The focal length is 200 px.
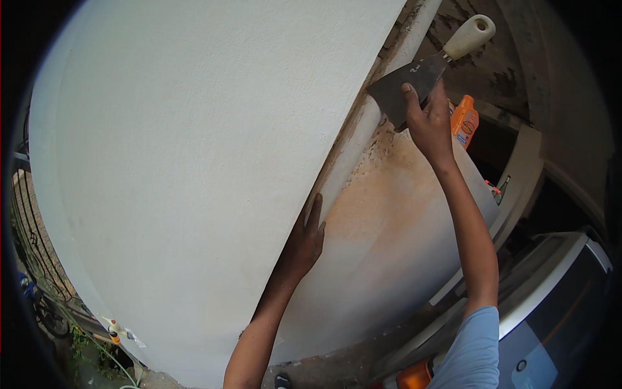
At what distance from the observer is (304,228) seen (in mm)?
316

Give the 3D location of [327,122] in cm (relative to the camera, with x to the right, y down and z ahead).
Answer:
(0.8, -6.3, 14.8)

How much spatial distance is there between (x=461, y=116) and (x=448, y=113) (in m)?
0.523

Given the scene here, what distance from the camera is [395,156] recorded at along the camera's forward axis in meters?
0.376

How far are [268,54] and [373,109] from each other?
193 mm

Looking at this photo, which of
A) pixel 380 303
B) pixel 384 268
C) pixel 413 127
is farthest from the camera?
pixel 380 303

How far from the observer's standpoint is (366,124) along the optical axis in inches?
10.51

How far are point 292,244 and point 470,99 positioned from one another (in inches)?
30.90

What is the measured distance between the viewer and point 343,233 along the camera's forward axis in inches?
17.55

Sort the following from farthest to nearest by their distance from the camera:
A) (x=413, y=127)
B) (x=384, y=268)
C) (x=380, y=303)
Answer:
(x=380, y=303) > (x=384, y=268) > (x=413, y=127)

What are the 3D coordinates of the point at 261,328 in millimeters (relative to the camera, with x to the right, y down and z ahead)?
(-91, 207, 271)

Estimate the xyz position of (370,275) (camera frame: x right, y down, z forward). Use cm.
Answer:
(18.7, 25.5, 64.8)

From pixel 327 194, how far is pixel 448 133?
198 mm

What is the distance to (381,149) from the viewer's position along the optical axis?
0.354 m

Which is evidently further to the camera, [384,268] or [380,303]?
[380,303]

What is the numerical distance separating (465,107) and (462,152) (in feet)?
0.727

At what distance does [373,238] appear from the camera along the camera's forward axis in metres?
0.514

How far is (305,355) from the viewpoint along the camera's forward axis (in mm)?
1092

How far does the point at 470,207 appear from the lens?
0.695 ft

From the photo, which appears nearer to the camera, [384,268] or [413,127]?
[413,127]

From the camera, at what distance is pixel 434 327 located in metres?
0.827

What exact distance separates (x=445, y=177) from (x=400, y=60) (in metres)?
0.183
